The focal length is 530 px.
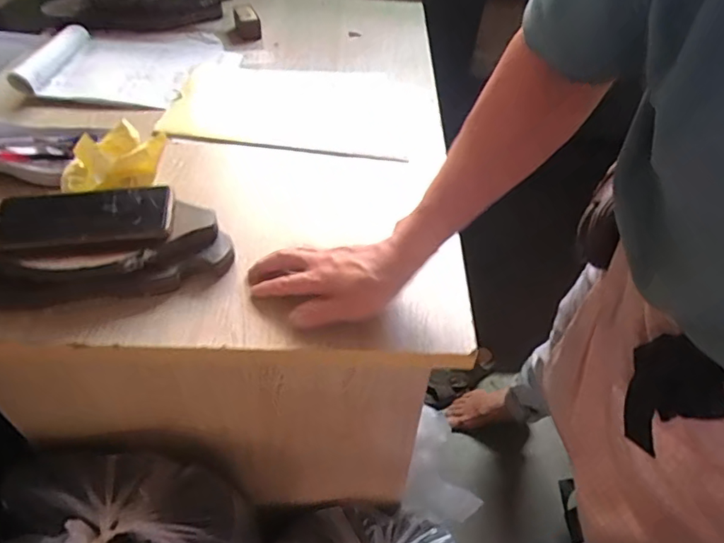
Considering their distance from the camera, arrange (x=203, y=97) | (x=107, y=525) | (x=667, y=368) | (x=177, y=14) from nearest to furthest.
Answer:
(x=667, y=368) → (x=107, y=525) → (x=203, y=97) → (x=177, y=14)

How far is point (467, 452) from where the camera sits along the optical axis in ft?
3.907

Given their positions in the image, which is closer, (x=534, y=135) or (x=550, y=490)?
(x=534, y=135)

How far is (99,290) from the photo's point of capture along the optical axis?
0.521m

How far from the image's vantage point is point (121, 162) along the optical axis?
59.5 centimetres

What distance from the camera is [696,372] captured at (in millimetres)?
385

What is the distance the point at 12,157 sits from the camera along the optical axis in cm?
67.0

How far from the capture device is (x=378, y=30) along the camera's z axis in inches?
38.10

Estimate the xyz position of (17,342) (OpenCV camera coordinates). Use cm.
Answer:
(-31.7, 6.6, 50.0)

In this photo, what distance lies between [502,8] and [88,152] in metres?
1.330

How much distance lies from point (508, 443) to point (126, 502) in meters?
0.840

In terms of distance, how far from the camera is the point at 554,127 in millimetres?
444

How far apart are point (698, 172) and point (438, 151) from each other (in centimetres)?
79.0

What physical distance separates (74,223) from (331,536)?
603 millimetres

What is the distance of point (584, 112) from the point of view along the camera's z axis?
43.8cm

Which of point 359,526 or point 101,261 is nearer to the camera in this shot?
point 101,261

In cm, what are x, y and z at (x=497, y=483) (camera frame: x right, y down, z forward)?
(30.2, 47.3, 116.5)

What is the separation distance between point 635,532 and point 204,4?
101.0 cm

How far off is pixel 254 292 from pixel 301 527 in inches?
19.32

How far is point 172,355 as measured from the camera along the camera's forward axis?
1.649 feet

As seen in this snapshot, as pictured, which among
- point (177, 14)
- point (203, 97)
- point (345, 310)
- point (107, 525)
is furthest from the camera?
point (177, 14)

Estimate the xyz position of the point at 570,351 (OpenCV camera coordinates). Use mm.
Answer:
(258, 99, 641)

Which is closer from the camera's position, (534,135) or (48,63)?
(534,135)
